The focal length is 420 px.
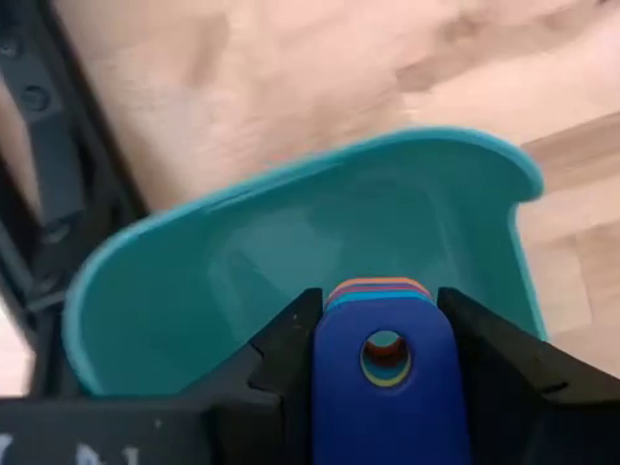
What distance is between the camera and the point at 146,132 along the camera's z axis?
0.196m

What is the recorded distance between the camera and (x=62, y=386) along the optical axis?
0.142m

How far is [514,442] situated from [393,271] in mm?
145

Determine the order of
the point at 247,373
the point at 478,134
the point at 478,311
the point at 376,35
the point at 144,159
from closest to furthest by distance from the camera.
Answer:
1. the point at 247,373
2. the point at 478,311
3. the point at 478,134
4. the point at 376,35
5. the point at 144,159

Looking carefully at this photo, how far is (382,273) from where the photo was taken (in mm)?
206

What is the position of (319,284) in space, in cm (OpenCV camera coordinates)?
(0.5, 2.6, 21.1)

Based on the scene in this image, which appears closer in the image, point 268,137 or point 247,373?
point 247,373

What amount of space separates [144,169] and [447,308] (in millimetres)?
162

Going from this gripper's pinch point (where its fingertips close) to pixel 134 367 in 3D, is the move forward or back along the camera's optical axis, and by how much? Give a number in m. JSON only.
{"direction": "forward", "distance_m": 0.044}

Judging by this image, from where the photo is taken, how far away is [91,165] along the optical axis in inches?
7.10

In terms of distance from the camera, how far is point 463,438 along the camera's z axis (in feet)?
0.255

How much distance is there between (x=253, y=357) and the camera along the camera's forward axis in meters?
0.068

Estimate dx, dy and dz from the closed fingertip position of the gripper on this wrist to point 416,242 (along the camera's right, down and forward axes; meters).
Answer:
(0.035, -0.015, 0.092)

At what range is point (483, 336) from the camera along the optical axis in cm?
7.3

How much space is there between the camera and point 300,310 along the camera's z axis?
8.8 centimetres

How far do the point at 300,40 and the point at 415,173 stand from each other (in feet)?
0.250

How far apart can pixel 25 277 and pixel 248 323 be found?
0.341 feet

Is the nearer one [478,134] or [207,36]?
[478,134]

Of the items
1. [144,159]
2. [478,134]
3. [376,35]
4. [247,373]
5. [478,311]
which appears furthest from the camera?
[144,159]

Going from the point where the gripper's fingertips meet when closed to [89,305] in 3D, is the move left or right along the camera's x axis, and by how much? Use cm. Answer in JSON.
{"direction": "left", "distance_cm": 8.9}

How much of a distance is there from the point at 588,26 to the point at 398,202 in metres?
0.107

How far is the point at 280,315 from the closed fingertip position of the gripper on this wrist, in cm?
3.2

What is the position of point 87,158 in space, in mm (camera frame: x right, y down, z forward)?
(-92, -31, 180)

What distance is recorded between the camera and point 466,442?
0.254ft

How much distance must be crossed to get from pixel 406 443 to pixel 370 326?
2.3 centimetres

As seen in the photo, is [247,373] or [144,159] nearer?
[247,373]

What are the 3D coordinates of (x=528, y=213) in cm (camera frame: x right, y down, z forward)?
(10.4, -0.9, 19.1)
